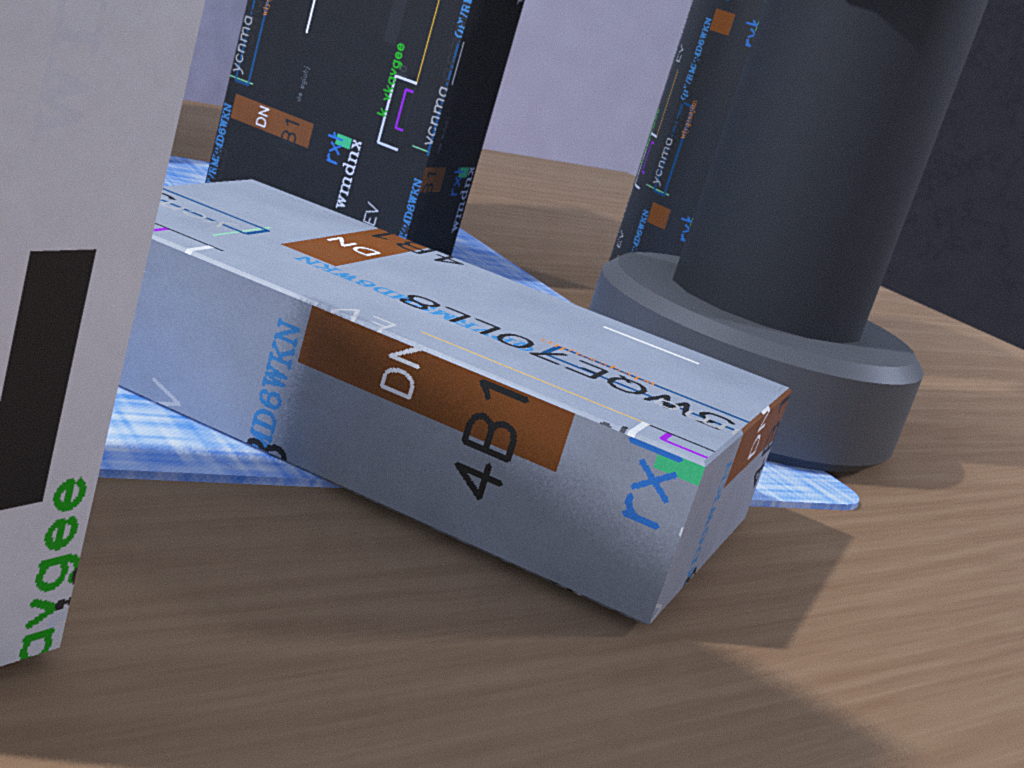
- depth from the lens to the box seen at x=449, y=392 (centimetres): 30.7
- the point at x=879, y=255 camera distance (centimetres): 44.5
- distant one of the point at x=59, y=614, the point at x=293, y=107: point at x=293, y=107
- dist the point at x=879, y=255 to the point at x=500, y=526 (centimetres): 19.2
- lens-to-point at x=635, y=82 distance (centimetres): 315.3
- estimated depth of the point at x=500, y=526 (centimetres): 30.8
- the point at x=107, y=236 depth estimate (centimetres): 20.1
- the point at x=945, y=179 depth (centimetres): 352.7
